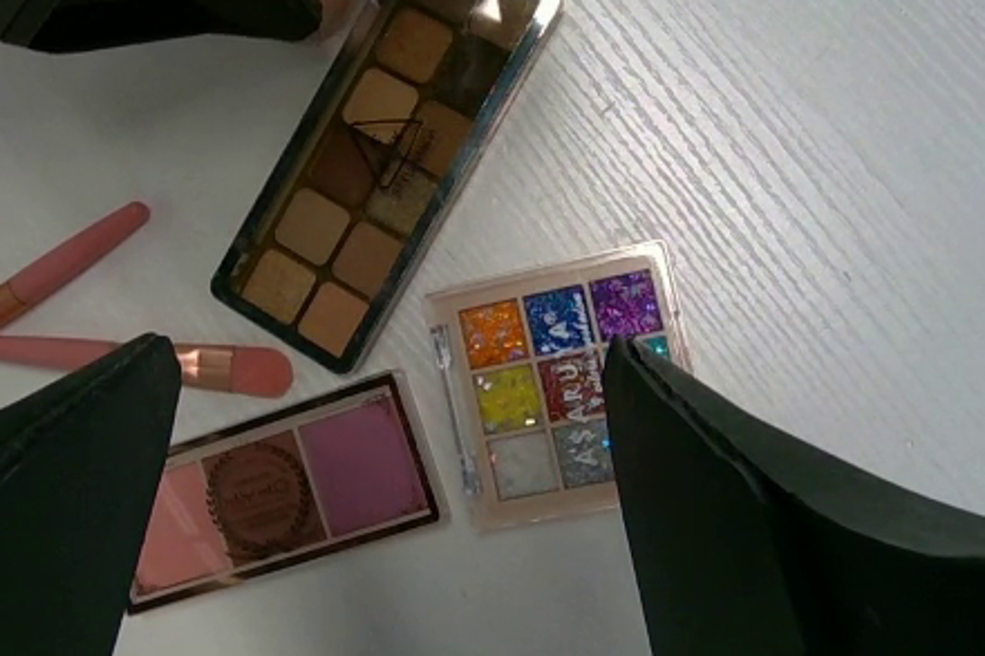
fingers closest to the multicolour palette near (522, 339) or the brown eyeshadow palette near (442, 45): The multicolour palette.
the pink palette near (319, 478) horizontal offset from tool tip: Left by 26 mm.
the pink palette near (319, 478) z distance from camera: 261 mm.
